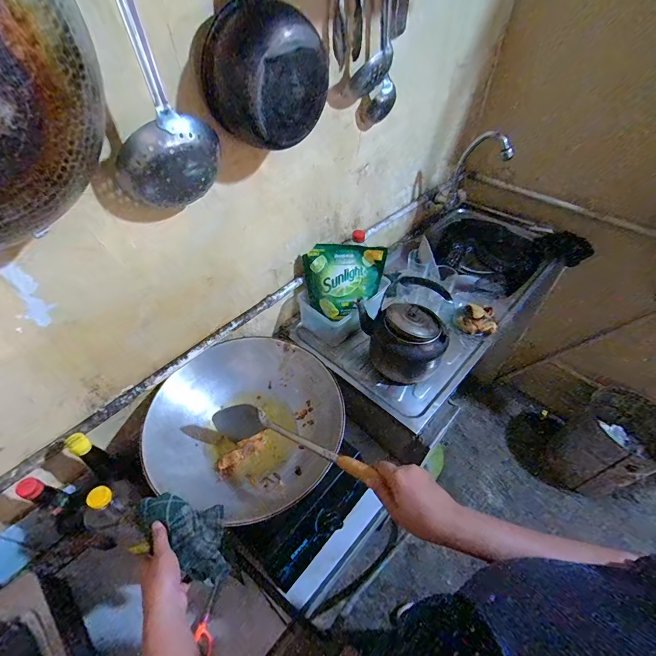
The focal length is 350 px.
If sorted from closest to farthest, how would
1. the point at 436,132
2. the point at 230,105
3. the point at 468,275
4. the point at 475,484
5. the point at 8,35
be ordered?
1. the point at 8,35
2. the point at 230,105
3. the point at 436,132
4. the point at 468,275
5. the point at 475,484

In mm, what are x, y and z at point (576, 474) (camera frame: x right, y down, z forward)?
(1044, 615, 1458)

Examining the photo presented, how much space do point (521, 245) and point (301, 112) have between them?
1.047m

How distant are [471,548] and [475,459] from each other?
1197mm

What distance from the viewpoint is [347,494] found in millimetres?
713

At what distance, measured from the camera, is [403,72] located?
87.9 cm

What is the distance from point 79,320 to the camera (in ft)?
1.811

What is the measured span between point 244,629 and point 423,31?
148.8 cm

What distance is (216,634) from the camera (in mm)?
634

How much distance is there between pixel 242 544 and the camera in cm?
65.4

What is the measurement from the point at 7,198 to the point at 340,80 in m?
0.621

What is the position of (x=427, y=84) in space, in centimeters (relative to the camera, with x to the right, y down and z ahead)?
(26.3, -64.5, 91.8)

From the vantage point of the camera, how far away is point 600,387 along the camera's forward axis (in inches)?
56.96

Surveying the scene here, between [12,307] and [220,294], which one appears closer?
[12,307]

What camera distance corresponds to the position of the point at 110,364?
2.070ft

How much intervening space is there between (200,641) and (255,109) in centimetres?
89.6

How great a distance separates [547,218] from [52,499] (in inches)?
63.13

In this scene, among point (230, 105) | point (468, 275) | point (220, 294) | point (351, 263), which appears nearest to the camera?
point (230, 105)

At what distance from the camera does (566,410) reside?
1573 millimetres

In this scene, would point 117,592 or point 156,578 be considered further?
point 117,592

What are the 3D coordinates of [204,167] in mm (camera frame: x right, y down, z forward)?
(-180, -233, 504)

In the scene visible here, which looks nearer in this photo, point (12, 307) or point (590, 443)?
point (12, 307)

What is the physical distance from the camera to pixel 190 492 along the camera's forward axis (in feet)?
2.057
